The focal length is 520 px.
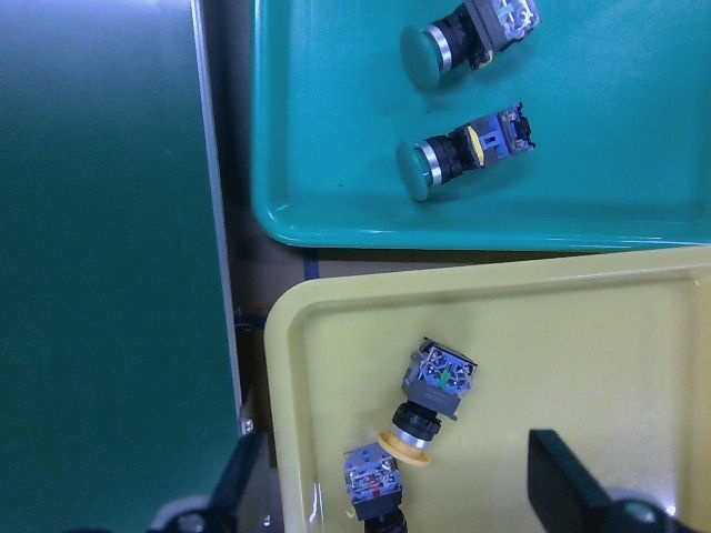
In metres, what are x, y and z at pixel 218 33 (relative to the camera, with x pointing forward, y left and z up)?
(0.319, 0.086, 0.144)

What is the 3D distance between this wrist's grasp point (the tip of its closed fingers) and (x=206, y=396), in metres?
0.151

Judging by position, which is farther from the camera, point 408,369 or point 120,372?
point 408,369

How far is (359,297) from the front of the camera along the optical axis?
0.319 m

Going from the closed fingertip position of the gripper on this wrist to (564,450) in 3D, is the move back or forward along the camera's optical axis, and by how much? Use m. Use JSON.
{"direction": "back", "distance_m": 0.026}

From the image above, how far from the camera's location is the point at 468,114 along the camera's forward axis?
340 millimetres

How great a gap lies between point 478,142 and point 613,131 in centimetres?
11.3

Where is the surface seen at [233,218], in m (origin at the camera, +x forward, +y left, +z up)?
(0.335, 0.080, 0.031)

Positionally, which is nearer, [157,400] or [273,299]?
[157,400]

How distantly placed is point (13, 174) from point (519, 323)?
31.4cm

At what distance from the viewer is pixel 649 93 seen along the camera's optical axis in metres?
0.348

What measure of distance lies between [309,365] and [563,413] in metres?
0.187

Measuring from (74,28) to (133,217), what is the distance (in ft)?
0.307

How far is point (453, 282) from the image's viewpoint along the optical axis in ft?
1.063

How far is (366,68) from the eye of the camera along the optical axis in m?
0.329

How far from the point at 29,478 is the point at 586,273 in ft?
1.129

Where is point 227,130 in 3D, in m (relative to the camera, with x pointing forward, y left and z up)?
(0.327, 0.083, 0.086)

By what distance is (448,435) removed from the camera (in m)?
0.370

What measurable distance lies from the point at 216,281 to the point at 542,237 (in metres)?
0.204

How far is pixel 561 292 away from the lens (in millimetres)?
361

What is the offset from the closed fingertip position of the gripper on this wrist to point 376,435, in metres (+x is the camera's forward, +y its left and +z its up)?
(0.205, -0.001, -0.062)

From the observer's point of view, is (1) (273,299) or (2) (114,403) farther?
(1) (273,299)

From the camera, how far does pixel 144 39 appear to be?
0.822ft

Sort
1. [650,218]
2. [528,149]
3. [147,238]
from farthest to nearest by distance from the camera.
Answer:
[650,218] > [528,149] > [147,238]

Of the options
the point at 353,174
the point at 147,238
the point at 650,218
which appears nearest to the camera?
the point at 147,238

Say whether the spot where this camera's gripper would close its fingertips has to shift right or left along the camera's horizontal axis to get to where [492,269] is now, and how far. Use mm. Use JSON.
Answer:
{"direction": "right", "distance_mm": 73}

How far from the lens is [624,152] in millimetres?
352
